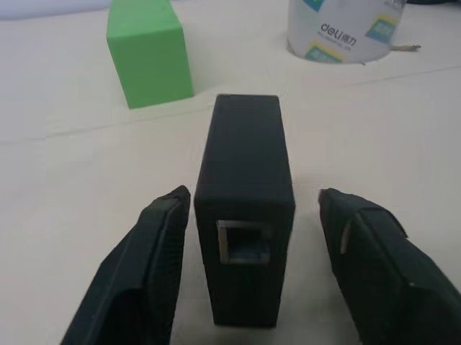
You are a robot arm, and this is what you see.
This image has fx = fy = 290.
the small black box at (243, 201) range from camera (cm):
7
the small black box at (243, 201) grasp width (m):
0.02
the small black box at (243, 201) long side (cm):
8
